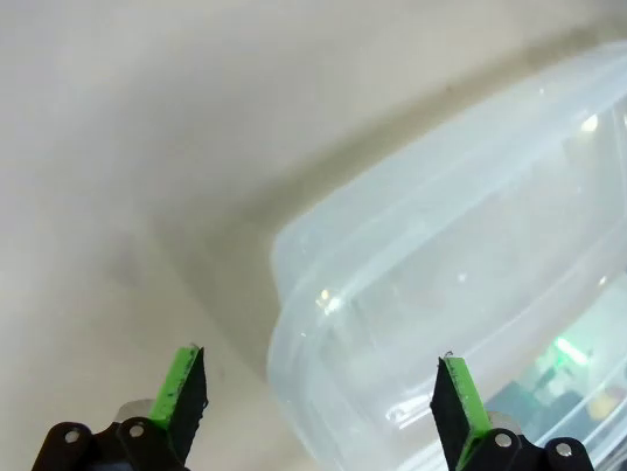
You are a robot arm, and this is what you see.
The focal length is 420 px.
i need the depth for the spot at (28, 452)
Use centimeters. 17.6 cm
Give the depth of the spot at (244, 251) relative to the camera. Use centimeters. 18.8 cm
Can you tell me whether the spot at (158, 207) or the spot at (603, 80) is closer to the camera? The spot at (158, 207)
The spot at (325, 168) is how far from the camera, in centimeters? 19.0 cm
hey which is further back, the spot at (510, 220) or the spot at (311, 85) The spot at (510, 220)
